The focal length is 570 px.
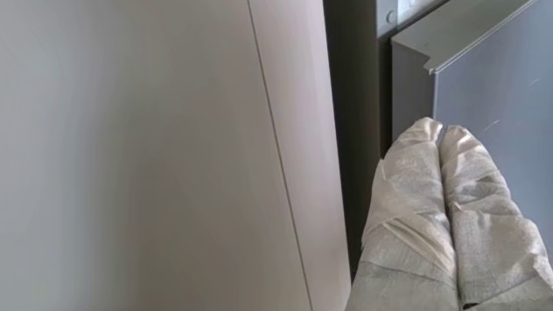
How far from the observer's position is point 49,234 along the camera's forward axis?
34.8 centimetres

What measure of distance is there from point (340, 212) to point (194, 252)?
0.19m

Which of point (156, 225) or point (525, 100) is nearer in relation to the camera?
point (156, 225)

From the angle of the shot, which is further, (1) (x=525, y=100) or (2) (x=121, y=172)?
(1) (x=525, y=100)

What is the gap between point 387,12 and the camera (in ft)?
1.47

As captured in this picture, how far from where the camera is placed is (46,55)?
0.30 meters

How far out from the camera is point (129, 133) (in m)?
0.36

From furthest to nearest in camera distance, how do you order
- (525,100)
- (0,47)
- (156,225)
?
(525,100)
(156,225)
(0,47)

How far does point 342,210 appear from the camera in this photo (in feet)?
1.95

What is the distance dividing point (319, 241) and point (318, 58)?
0.706ft

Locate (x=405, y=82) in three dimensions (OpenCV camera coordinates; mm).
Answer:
(107, -61, 464)

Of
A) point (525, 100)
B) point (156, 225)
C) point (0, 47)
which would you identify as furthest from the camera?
point (525, 100)

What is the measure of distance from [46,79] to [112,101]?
39 millimetres

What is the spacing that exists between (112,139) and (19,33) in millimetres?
81

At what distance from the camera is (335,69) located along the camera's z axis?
503 millimetres

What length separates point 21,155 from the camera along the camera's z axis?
0.32m

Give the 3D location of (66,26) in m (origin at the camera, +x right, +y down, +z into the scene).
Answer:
(-0.098, -0.062, 0.300)

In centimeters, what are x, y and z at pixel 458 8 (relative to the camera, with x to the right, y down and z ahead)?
(15.5, -12.6, 47.0)

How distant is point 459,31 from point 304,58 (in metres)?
0.13

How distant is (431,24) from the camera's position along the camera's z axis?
0.46m

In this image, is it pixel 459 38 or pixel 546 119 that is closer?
pixel 459 38

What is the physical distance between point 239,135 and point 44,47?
0.16 meters

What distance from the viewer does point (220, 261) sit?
477mm
